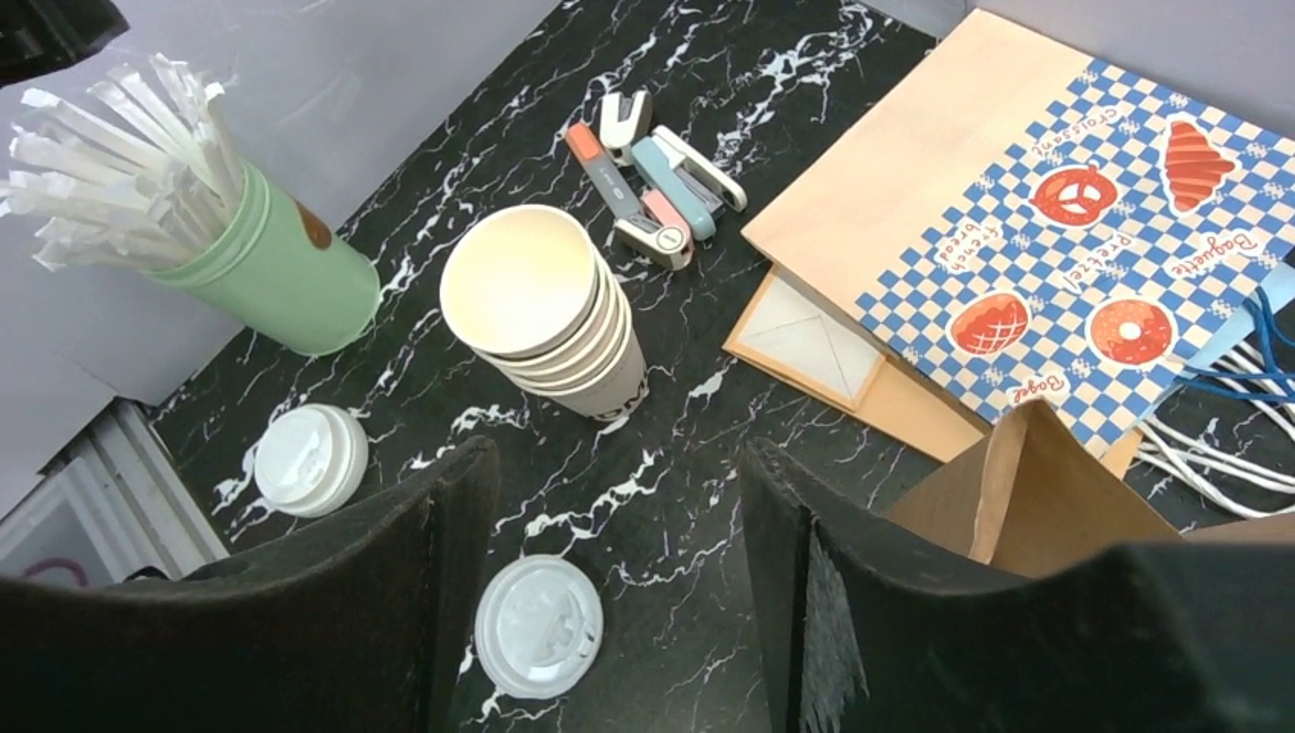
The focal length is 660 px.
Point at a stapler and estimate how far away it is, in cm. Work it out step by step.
Position in the image: (626, 110)
Endpoints: (625, 96), (625, 165)
Span in the image = 165 - 96 = 69 px
Real span ≈ 6.2 cm
Depth = focal length · real span / span in the image = 660 · 6.2 / 69 = 59.3 cm
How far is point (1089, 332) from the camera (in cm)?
41.6
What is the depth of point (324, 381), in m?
0.574
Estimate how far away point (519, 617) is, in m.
0.458
